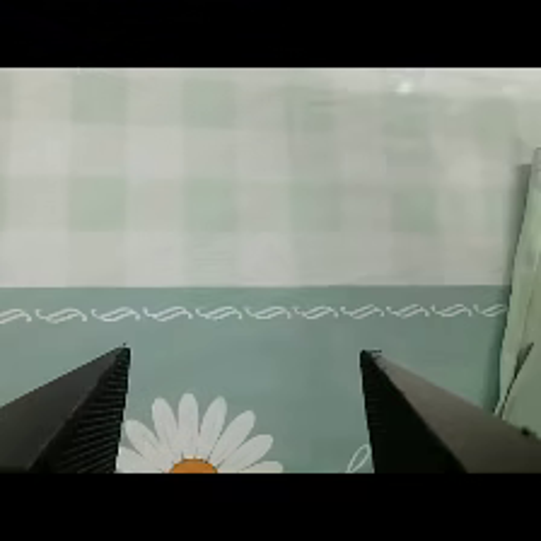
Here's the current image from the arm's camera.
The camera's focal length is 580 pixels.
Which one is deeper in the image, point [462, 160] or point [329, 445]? Point [462, 160].
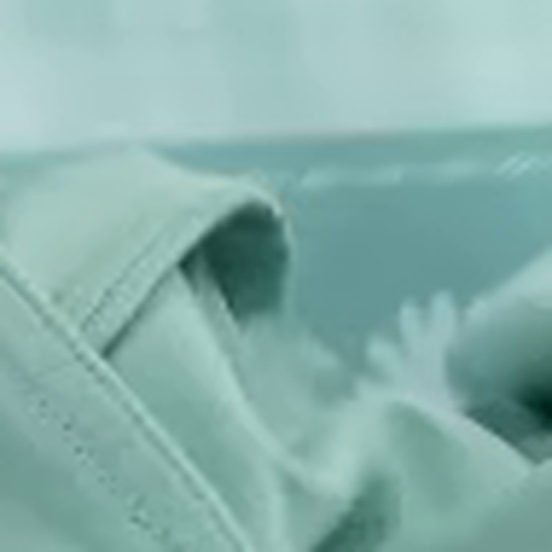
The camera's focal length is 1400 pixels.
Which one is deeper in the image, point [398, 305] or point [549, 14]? Point [549, 14].
